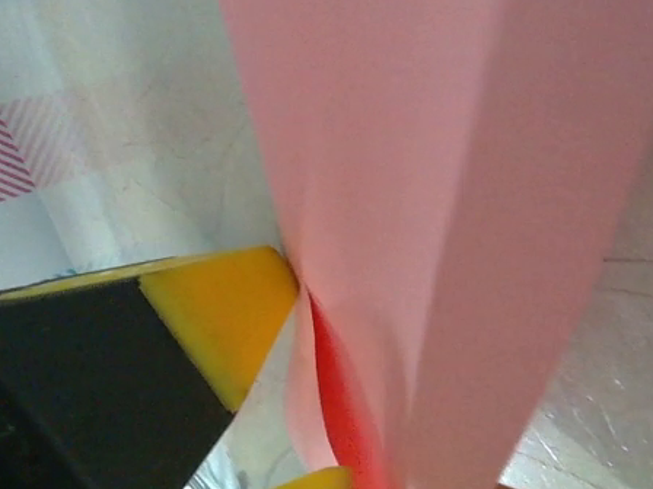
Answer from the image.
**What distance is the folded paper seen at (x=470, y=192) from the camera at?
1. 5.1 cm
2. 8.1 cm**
2

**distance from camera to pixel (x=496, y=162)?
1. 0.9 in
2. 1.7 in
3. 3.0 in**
3

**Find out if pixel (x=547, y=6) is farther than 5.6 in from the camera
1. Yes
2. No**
2

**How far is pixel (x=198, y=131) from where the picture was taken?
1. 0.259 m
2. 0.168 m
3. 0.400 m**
2

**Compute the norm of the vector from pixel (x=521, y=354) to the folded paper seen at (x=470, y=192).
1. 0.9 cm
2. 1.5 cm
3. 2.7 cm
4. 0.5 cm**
3

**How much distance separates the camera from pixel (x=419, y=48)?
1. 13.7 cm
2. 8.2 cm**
2

